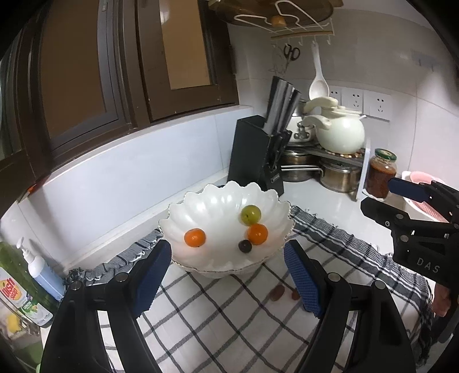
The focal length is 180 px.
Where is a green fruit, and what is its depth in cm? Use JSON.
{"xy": [250, 214], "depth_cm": 39.1}
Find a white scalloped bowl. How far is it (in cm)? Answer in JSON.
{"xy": [218, 198], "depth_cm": 47.5}
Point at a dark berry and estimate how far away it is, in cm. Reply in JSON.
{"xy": [244, 246], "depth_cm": 33.8}
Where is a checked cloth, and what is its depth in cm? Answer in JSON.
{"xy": [229, 316], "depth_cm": 24.0}
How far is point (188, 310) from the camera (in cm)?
25.5
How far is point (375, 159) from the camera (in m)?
0.39
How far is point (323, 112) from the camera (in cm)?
39.8
